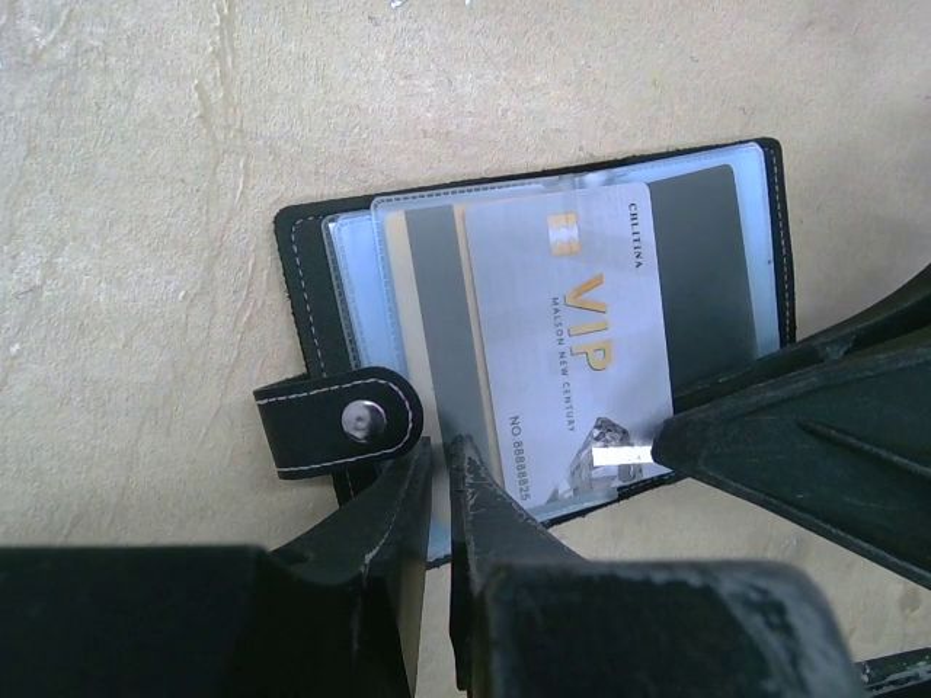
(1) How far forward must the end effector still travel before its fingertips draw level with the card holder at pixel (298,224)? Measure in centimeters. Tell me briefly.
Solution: About 3.5 cm along the axis.
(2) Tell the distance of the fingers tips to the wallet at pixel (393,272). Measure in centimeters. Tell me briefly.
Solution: Around 4.7 cm, I'd say.
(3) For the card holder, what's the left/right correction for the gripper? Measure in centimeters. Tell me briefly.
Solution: About 3.4 cm left.
